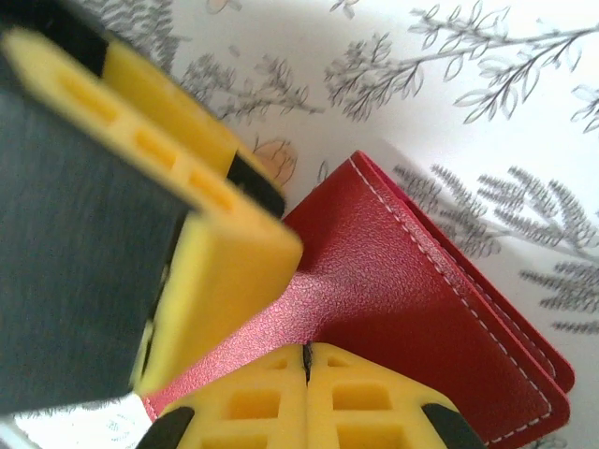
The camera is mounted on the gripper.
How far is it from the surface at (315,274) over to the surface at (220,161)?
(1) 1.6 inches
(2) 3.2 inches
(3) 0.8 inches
1
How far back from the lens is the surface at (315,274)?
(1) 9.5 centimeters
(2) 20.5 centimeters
1
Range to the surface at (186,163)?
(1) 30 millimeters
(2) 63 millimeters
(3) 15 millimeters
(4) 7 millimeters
2
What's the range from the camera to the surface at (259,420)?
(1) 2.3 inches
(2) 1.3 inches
1
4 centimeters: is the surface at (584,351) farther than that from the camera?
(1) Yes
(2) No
1
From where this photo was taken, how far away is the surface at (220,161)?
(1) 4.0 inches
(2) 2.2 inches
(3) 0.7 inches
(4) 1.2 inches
1
